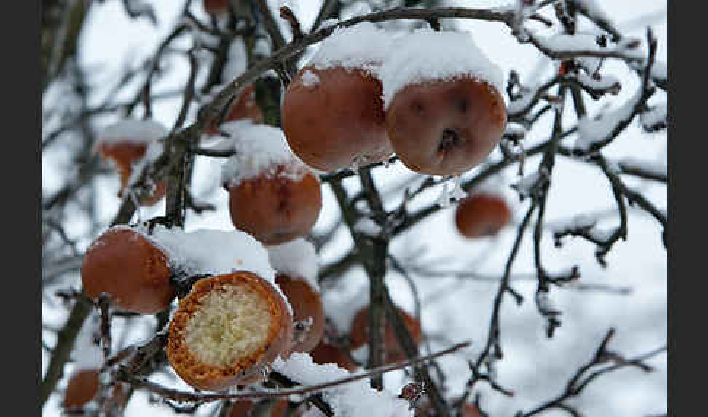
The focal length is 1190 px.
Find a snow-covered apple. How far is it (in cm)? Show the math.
Position in the image: (340, 102)
Edge pixels: (324, 169), (357, 25)
Size in pixels = √((357 - 324)² + (169 - 25)²) = 148 px
Physical size ≈ 8.2 cm
Depth = focal length × physical size / size in pixels = 1190 × 8.2 / 148 = 65.9 cm
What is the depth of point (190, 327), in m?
0.686
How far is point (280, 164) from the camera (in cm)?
83.4
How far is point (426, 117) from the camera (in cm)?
62.9
